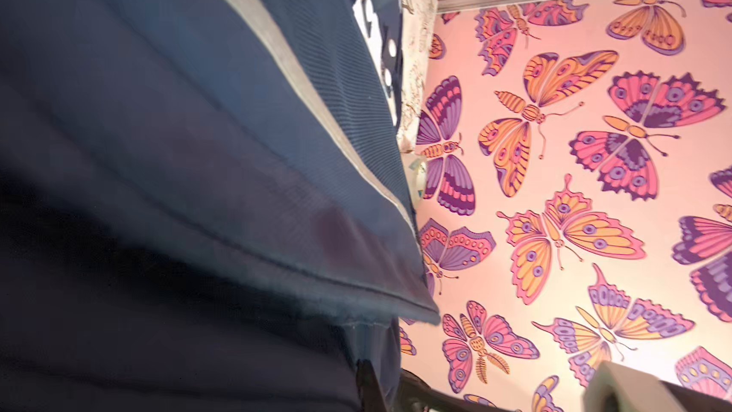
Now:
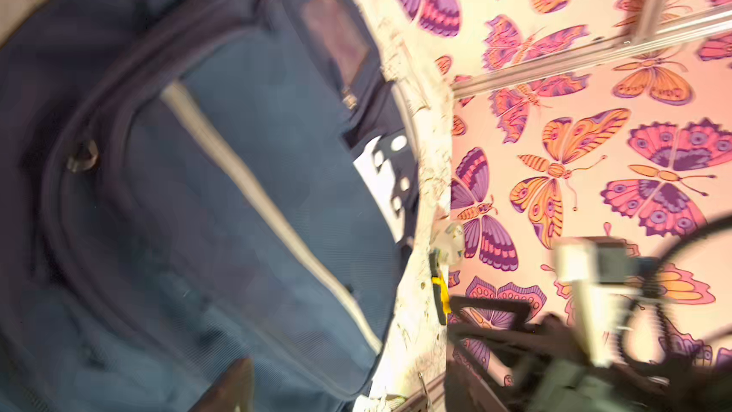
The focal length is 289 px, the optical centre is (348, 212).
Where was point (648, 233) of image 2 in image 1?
[604, 188]
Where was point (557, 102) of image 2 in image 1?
[547, 33]
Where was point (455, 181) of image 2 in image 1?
[424, 113]
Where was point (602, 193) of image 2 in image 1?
[571, 143]
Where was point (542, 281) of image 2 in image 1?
[495, 228]
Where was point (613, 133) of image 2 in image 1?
[596, 78]
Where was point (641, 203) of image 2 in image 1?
[605, 157]
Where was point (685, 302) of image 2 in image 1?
[619, 257]
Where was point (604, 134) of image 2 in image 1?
[587, 78]
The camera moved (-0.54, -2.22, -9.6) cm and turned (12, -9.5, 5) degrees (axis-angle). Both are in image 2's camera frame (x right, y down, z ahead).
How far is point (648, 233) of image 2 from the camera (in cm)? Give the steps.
Match in image 1: (604, 188)
Lens distortion: small
Without the rotation = (604, 188) rotated by (-12, 9.5, -5) degrees = (703, 221)
Disparity in x = 703 - 648 = 55 px
Pixels from centre = 703 - 348 = 355 px
Depth = (focal length × move right - pixels from centre × move ahead) / disparity = (289 × (-0.54) - 355 × (-9.6)) / 55 = (-156.06 - (-3408)) / 55 = 3251.94 / 55 = 59.1 cm
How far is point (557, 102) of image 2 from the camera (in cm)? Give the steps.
Match in image 1: (547, 33)
Lens distortion: small, but non-square pixels can throw off triangulation
Depth by eye ≈ 72.1 cm
